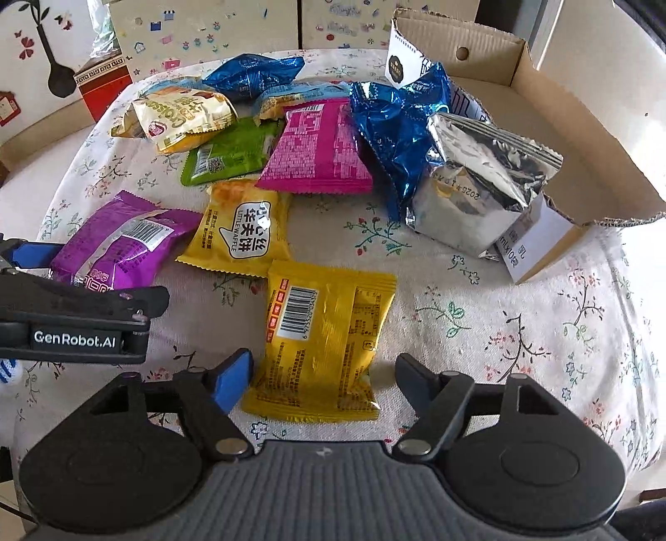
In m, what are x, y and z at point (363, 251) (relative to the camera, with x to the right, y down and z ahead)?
(0.024, -0.020, 0.184)

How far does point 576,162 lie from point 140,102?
424mm

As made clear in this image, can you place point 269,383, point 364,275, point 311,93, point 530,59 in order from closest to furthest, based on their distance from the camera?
point 269,383, point 364,275, point 311,93, point 530,59

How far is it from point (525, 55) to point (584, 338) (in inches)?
13.69

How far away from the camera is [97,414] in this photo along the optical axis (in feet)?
0.198

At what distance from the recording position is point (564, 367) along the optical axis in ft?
0.498

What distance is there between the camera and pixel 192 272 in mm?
177

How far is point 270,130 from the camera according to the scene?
0.210 m

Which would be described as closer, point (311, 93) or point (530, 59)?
point (311, 93)

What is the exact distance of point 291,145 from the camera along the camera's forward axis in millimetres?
176

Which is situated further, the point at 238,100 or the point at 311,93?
the point at 238,100

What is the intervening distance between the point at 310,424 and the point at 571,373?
0.560 feet

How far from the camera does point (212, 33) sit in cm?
29.9

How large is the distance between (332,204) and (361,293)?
0.073 meters

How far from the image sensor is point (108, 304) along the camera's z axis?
107mm

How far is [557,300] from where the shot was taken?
0.565ft

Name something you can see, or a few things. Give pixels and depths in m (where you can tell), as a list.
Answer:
- blue foil packet (391, 125): 0.158 m
- yellow waffle packet (242, 233): 0.177 m
- brown cardboard box (583, 137)
- table (520, 328): 0.163 m
- silver foil bag (474, 192): 0.141 m
- pink packet (320, 150): 0.172 m

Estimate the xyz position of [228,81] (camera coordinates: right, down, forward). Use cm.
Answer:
(-8.5, -18.1, 22.4)
